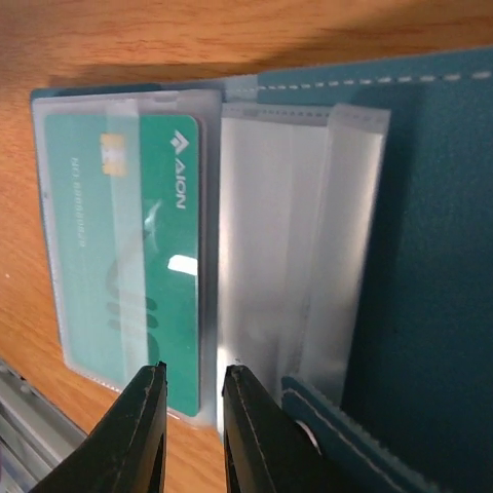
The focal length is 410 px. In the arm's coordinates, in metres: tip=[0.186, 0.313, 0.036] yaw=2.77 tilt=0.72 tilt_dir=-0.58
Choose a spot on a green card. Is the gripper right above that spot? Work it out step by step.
Green card: pixel (123, 257)
Going straight down, the gripper lands at: (227, 362)
Error right in the picture ~ -0.034 m
Error up in the picture ~ 0.022 m
Picture right, in the arm's axes = (cos(yaw), sin(yaw)) = (cos(2.77), sin(2.77)) = (-0.932, 0.363)
Picture up, in the arm's axes = (-sin(yaw), cos(yaw)) = (-0.363, -0.932)
Move = error right * picture right + error up * picture up = -0.034 * (-0.932, 0.363) + 0.022 * (-0.363, -0.932) = (0.024, -0.033) m
Target = tip + move = (0.186, 0.313) + (0.024, -0.033) = (0.210, 0.280) m
Distance to move = sqrt(0.024**2 + (-0.033)**2) = 0.041 m
Lined up (within 0.02 m)? 0.041 >= 0.02, so no
